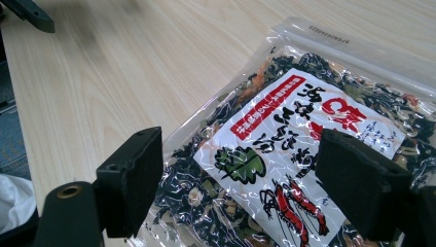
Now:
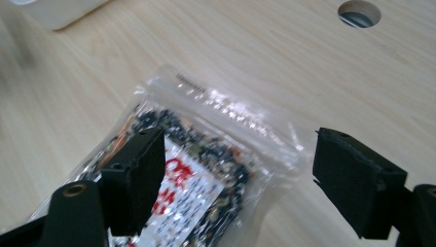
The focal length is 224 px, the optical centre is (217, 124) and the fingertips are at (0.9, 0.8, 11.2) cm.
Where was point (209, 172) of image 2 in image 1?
[383, 117]
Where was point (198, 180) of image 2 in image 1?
[374, 124]
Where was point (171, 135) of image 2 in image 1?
[323, 77]
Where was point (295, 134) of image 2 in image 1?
out of view
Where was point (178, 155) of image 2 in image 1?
[340, 96]
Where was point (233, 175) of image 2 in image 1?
[413, 125]
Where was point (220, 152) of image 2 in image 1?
[391, 99]
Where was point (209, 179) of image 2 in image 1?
[386, 124]
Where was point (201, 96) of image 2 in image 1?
[345, 46]
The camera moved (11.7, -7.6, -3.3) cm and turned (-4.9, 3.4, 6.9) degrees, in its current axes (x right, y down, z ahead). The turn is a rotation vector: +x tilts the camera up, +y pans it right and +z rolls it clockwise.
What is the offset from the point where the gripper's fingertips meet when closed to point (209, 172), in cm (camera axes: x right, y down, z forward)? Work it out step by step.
Match in image 1: (383, 117)
Lens distortion: small
Without the rotation = (383, 117) rotated by (4.9, -3.4, -6.9) degrees = (362, 80)
Shift in x = 362 - 209 = 153 px
Pixels from centre = 362 - 217 = 145 px
Depth = (focal length * move right - pixels from centre * move ahead) / shift = (224 * 11.7 - 145 * (-3.3)) / 153 = (2620.8 - (-478.5)) / 153 = 3099.3 / 153 = 20.3 cm
Right of the camera = (x - centre x) * depth / focal length = (209 - 217) * 20.3 / 224 = -0.7 cm
Down from the camera = (y - centre y) * depth / focal length = (172 - 124) * 20.3 / 224 = 4.4 cm
From the fingertips = (right, down, depth) - fingertips = (-0.7, 4.4, 20.3) - (0.9, 0.8, 11.2) = (-1.6, 3.6, 9.1) cm
Between the fingers? no
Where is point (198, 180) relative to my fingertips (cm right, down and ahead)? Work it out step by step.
Match in image 1: (374, 124)
Lens distortion: small
Without the rotation = (374, 124) rotated by (4.9, -3.4, -6.9) degrees = (354, 88)
Shift in x = 354 - 198 = 156 px
Pixels from centre = 354 - 217 = 137 px
Depth = (focal length * move right - pixels from centre * move ahead) / shift = (224 * 11.7 - 137 * (-3.3)) / 156 = (2620.8 - (-452.1)) / 156 = 3072.9 / 156 = 19.7 cm
Right of the camera = (x - centre x) * depth / focal length = (198 - 217) * 19.7 / 224 = -1.7 cm
Down from the camera = (y - centre y) * depth / focal length = (180 - 124) * 19.7 / 224 = 4.9 cm
From the fingertips = (right, down, depth) - fingertips = (-1.7, 4.9, 19.7) - (0.9, 0.8, 11.2) = (-2.6, 4.1, 8.5) cm
Between the fingers? no
